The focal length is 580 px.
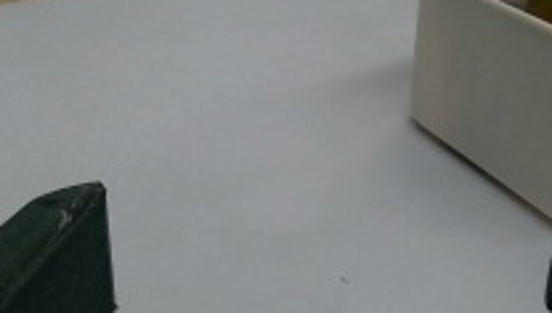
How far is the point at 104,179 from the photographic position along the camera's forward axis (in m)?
0.292

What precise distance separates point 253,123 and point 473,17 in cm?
13.2

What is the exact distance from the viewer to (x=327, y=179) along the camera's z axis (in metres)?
0.296

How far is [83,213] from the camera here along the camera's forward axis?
0.081 meters

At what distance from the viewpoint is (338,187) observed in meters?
0.291

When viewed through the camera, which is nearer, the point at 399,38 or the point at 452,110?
the point at 452,110

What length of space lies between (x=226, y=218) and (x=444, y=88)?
12.9 centimetres

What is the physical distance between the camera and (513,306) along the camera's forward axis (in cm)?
23.3

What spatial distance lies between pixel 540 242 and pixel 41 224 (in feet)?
0.796

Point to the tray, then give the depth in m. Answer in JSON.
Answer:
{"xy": [510, 91], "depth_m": 0.259}

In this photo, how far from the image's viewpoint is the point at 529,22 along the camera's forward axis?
0.237m

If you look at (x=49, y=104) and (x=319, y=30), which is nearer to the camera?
(x=49, y=104)

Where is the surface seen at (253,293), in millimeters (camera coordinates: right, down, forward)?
(-9, 57, 237)

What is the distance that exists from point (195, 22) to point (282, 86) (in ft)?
0.357

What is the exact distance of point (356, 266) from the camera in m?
0.249

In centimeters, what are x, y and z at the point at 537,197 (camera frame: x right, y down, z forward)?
(12.3, 2.0, 27.0)

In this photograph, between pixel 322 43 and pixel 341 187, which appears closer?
pixel 341 187

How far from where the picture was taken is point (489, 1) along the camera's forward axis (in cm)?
25.0
